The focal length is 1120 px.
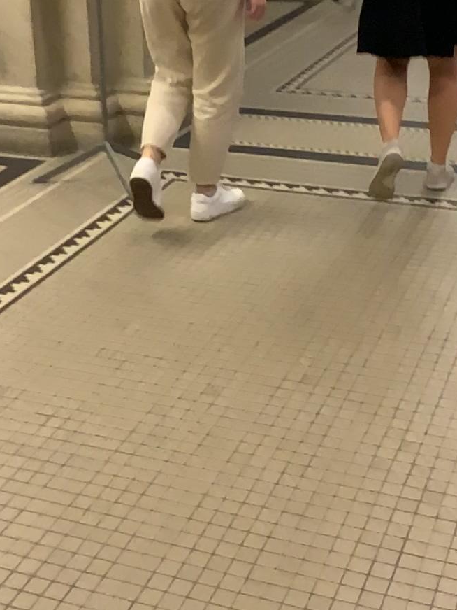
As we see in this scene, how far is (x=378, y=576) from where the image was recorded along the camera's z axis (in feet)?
7.33

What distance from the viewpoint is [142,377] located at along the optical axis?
2.99 metres

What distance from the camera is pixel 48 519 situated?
2.44 meters

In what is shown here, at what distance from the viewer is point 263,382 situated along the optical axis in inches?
116

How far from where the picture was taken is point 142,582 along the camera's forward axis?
2247 mm

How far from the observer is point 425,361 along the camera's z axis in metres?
3.02

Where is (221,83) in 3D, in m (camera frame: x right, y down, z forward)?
(-0.03, -0.75, 3.75)

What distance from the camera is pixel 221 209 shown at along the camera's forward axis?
4.05m

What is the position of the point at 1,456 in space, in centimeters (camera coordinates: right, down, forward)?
(-53, 35, 266)

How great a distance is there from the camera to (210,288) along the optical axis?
3.48 m

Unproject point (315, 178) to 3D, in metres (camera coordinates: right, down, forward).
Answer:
(0.34, -0.50, 4.38)

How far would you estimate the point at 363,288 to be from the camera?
3.45 meters
